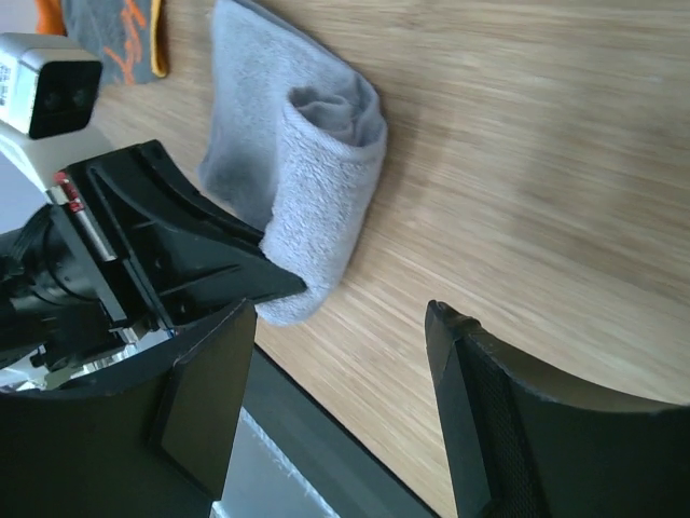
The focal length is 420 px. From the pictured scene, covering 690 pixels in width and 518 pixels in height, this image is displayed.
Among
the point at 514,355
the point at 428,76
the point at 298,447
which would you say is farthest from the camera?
the point at 298,447

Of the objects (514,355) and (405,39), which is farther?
(405,39)

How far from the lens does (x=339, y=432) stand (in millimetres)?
326

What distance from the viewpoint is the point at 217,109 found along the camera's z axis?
279 mm

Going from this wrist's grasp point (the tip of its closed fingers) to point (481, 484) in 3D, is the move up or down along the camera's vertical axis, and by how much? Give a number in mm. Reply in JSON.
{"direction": "down", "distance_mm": 32}

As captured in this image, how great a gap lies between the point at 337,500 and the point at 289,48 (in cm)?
34.7

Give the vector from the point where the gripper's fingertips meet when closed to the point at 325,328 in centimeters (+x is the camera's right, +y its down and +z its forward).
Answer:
(-1.2, 3.1, 14.7)

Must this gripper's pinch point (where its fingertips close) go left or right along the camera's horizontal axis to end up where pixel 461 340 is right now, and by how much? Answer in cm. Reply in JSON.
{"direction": "right", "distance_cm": 3.3}

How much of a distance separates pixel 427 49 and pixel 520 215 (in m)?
0.076

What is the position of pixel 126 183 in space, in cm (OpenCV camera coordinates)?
(-11.1, -3.8, 21.2)

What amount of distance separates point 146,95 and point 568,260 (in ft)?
1.287

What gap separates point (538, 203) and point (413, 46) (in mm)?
82

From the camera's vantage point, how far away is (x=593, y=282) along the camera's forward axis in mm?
151

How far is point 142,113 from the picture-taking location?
416 millimetres

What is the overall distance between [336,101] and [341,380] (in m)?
0.193

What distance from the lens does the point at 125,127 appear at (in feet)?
1.529

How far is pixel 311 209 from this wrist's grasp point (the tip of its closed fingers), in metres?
0.066

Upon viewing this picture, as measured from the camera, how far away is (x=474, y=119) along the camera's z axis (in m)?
0.165

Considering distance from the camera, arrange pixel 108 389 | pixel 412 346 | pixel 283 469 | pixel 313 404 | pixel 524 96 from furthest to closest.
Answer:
pixel 283 469
pixel 313 404
pixel 412 346
pixel 524 96
pixel 108 389

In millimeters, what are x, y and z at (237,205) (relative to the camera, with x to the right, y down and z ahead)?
(-74, -36, 288)

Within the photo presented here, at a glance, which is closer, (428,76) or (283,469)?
(428,76)

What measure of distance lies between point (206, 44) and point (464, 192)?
0.219 meters

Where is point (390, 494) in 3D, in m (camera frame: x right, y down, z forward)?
(0.032, 0.168, 0.299)

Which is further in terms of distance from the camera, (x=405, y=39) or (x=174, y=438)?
(x=405, y=39)

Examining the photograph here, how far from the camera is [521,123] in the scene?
0.152 m

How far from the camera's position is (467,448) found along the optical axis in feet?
0.342

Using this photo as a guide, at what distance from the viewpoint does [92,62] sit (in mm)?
216
